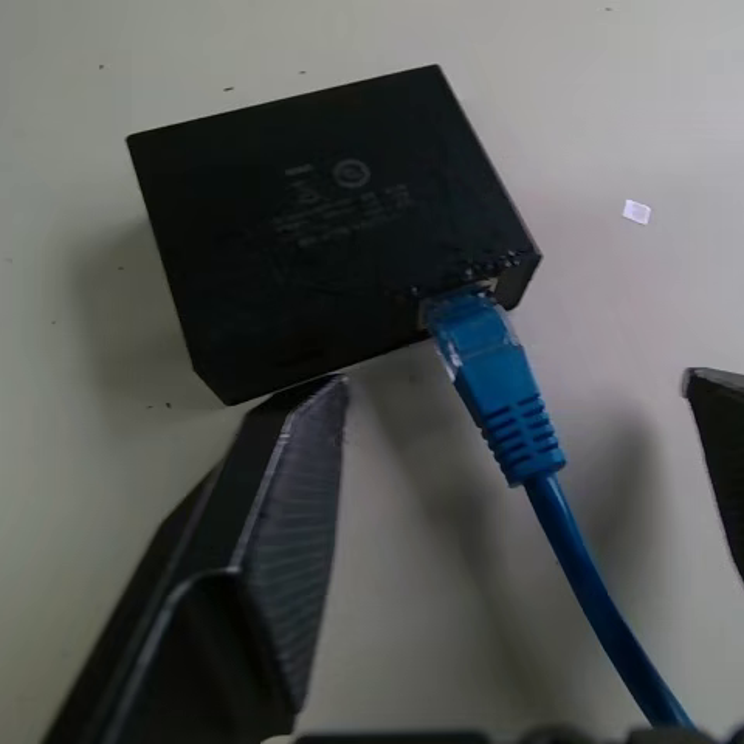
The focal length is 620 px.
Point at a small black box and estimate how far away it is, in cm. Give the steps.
Position in the image: (312, 213)
Opposite edges: (167, 273), (496, 176)
Apparent size = sqrt((496 - 167)**2 + (273 - 176)**2) = 343 px
True size ~ 5.6 cm
Distance = focal length * true size / apparent size = 620 * 5.6 / 343 = 10.1 cm
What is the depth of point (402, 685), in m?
0.091
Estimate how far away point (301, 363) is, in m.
0.099
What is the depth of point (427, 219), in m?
0.101
